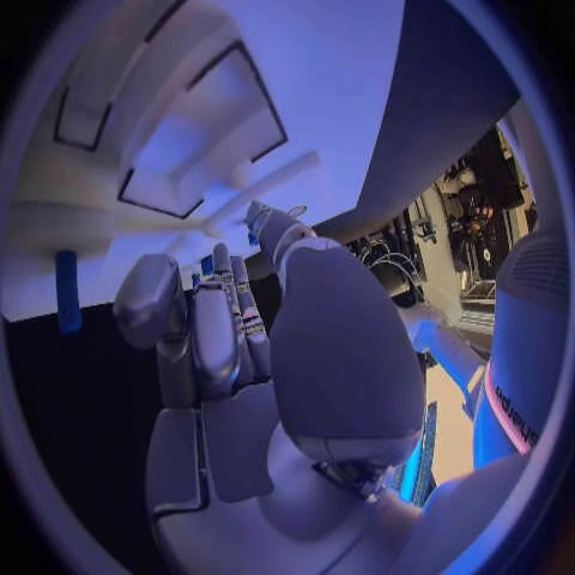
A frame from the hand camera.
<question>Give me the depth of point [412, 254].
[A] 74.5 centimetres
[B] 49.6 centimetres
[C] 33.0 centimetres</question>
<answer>B</answer>
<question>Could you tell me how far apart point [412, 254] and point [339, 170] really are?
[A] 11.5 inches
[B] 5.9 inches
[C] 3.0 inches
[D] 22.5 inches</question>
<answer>D</answer>
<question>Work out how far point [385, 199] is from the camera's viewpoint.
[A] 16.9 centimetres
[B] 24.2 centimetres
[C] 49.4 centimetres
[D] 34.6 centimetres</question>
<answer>B</answer>
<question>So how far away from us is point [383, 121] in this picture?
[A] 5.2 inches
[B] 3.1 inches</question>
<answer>B</answer>
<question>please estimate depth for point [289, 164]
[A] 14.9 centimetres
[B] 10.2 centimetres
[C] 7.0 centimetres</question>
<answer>B</answer>
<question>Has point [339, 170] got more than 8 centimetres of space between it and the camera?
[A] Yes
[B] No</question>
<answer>A</answer>
